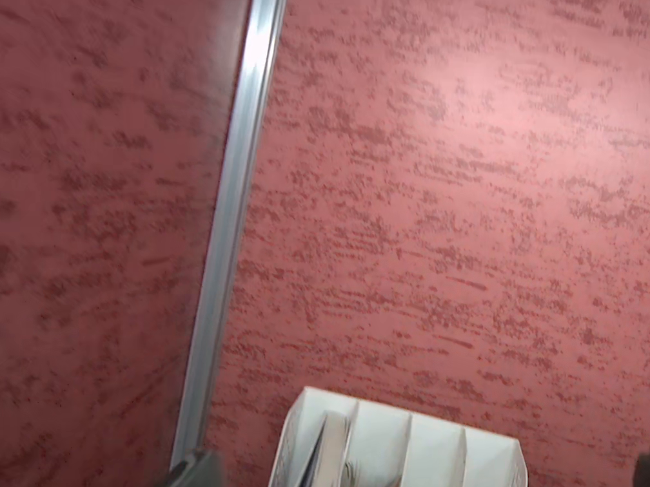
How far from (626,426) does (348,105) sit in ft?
2.03

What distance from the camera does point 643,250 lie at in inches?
21.55

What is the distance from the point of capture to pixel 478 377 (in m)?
0.63

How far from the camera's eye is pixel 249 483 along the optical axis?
0.74m

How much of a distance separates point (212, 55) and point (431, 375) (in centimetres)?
50.7

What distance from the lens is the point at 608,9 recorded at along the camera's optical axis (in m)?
0.52

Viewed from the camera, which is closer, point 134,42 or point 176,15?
point 134,42

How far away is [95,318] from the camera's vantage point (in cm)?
48.9

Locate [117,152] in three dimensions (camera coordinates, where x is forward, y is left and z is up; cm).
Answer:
(45.5, 18.3, 8.0)

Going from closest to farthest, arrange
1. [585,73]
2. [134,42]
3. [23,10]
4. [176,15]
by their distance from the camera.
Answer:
1. [23,10]
2. [134,42]
3. [176,15]
4. [585,73]

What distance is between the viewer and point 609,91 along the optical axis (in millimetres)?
531

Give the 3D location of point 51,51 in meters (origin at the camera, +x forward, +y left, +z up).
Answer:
(0.367, 0.191, 0.132)

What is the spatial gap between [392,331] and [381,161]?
239 millimetres

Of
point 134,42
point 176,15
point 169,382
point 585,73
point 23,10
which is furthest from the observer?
point 169,382

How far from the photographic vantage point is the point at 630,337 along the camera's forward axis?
22.41 inches

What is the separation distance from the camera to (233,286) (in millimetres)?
708

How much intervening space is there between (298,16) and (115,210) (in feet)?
1.15

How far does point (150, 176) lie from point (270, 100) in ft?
0.71

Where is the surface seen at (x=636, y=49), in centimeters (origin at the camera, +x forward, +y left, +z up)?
(51.4, -43.1, 25.4)

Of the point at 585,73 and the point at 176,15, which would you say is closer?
the point at 176,15

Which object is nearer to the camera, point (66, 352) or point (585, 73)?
point (66, 352)

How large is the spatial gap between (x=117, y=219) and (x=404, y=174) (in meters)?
0.35

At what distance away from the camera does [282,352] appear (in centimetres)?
70.4
